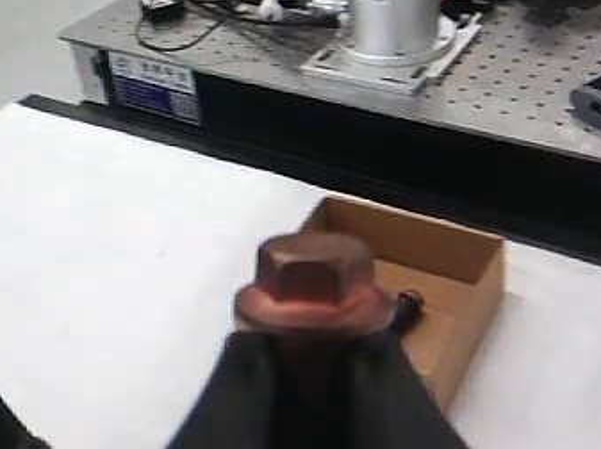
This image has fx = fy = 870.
The Euclidean distance from the box at (443, 261) to the copper hex-head bolt at (316, 284) measures 576 mm.
Along the camera's viewing axis, the copper hex-head bolt at (316, 284) is 103 mm out.
By my estimate, the box at (443, 261) is 664 mm from the camera.
The breadth of the copper hex-head bolt at (316, 284) is about 15 mm.
